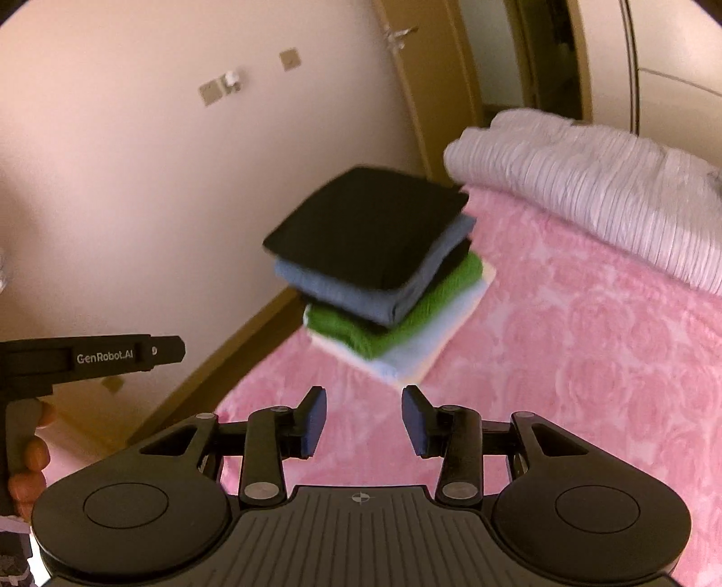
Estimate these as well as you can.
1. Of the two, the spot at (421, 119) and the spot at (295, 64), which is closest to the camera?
The spot at (295, 64).
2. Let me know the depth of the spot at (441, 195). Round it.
Roughly 0.5 m.
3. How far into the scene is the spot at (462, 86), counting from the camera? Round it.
Roughly 1.7 m.
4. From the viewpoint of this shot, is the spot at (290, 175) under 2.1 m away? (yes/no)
Yes.
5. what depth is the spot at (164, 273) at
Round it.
Roughly 1.2 m.
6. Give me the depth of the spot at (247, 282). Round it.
Roughly 1.5 m.
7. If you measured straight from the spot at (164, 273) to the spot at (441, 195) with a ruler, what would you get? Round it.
Roughly 1.2 m.
